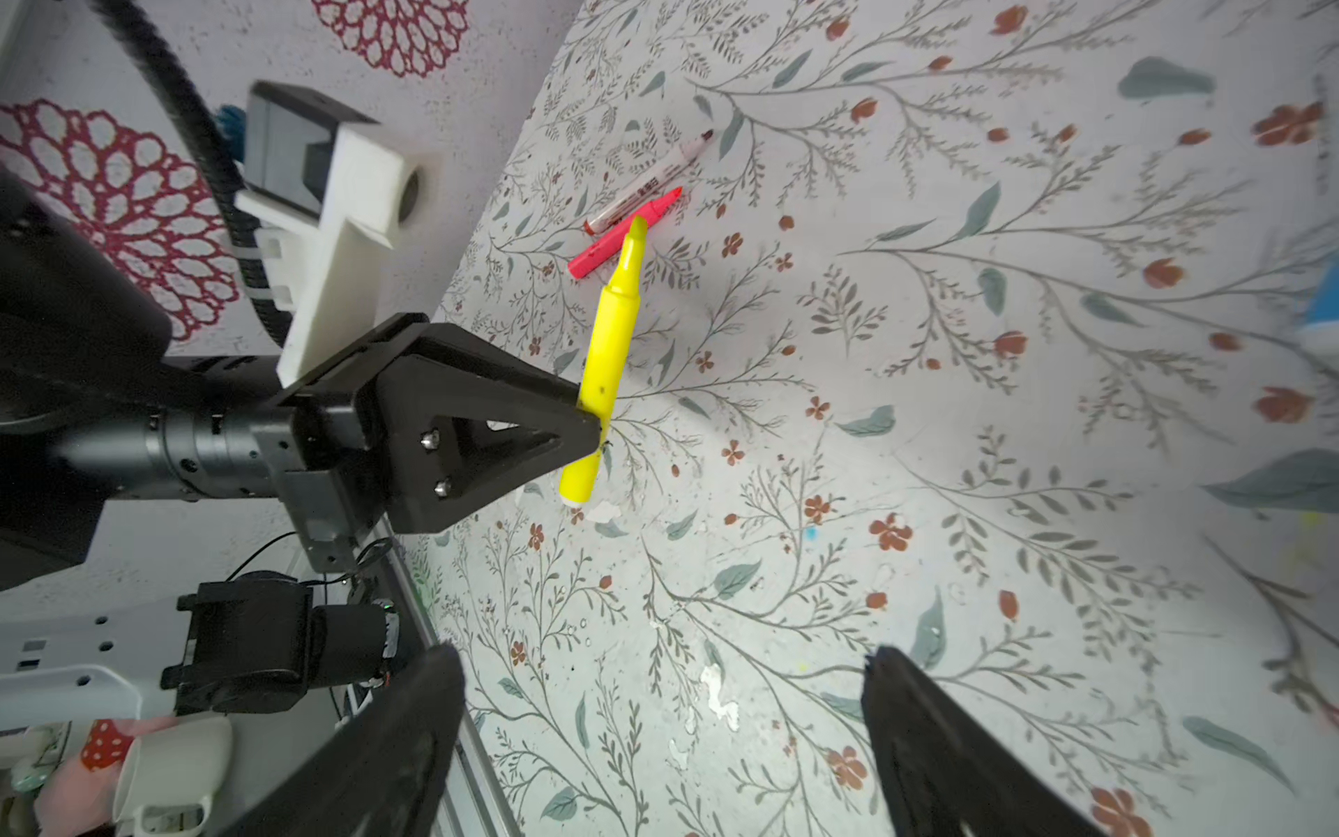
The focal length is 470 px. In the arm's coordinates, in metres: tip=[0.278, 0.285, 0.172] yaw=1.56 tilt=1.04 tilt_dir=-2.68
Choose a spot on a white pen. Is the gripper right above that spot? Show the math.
White pen: pixel (667, 169)
Spot straight below the gripper: (875, 645)
Gap right in the picture: about -0.094 m
Gap up in the picture: about 0.315 m
Picture right, in the arm's axes = (cos(yaw), sin(yaw)) = (cos(1.56), sin(1.56)) = (0.011, 1.000)
Picture up, in the arm's axes = (-sin(yaw), cos(yaw)) = (-1.000, 0.011)
Move = gap right * picture right + gap up * picture up = -0.094 * (0.011, 1.000) + 0.315 * (-1.000, 0.011) = (-0.316, -0.091) m
Goal = tip + move = (0.278, 0.285) + (-0.316, -0.091) = (-0.038, 0.194) m
Distance to move = sqrt((-0.316)^2 + (-0.091)^2) = 0.329 m
Lined up (within 0.02 m)? 0.329 >= 0.02, so no
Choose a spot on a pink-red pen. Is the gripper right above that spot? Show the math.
Pink-red pen: pixel (579, 268)
Spot straight below the gripper: (875, 645)
Gap right in the picture: about -0.191 m
Gap up in the picture: about 0.274 m
Picture right, in the arm's axes = (cos(yaw), sin(yaw)) = (cos(1.56), sin(1.56)) = (0.011, 1.000)
Picture up, in the arm's axes = (-sin(yaw), cos(yaw)) = (-1.000, 0.011)
Move = gap right * picture right + gap up * picture up = -0.191 * (0.011, 1.000) + 0.274 * (-1.000, 0.011) = (-0.276, -0.188) m
Goal = tip + move = (0.278, 0.285) + (-0.276, -0.188) = (0.002, 0.097) m
Distance to move = sqrt((-0.276)^2 + (-0.188)^2) = 0.334 m
Lined up (within 0.02 m)? 0.334 >= 0.02, so no
